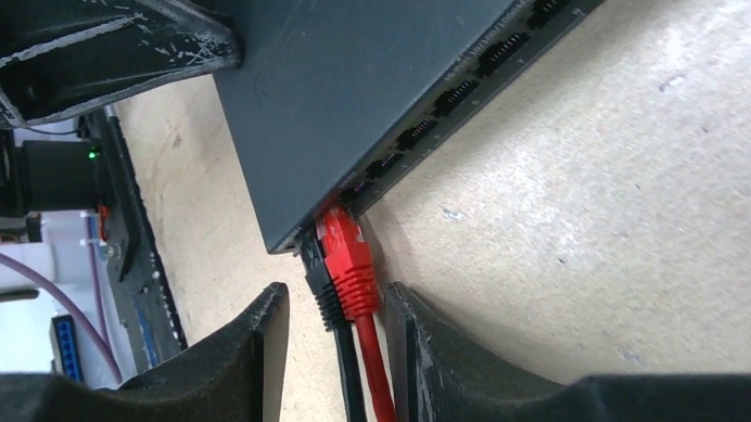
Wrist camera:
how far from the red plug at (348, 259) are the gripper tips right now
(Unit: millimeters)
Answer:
21 millimeters.
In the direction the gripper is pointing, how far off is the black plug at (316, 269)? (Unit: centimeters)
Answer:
1.8 centimeters.
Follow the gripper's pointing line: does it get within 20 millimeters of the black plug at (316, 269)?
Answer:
Yep.
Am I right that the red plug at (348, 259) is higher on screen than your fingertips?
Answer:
Yep.
